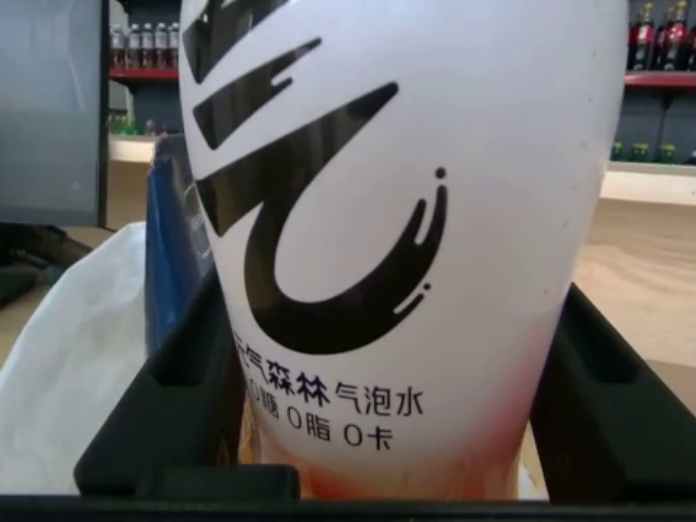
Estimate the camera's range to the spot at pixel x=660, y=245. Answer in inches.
15.9 inches
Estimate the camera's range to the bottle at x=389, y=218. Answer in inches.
2.4 inches
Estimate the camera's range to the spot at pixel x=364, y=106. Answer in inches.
2.1 inches
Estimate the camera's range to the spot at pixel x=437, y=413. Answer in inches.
3.0 inches
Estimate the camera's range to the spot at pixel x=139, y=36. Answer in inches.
74.1 inches
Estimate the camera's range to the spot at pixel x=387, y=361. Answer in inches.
2.7 inches
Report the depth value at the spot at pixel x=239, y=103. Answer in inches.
2.3 inches
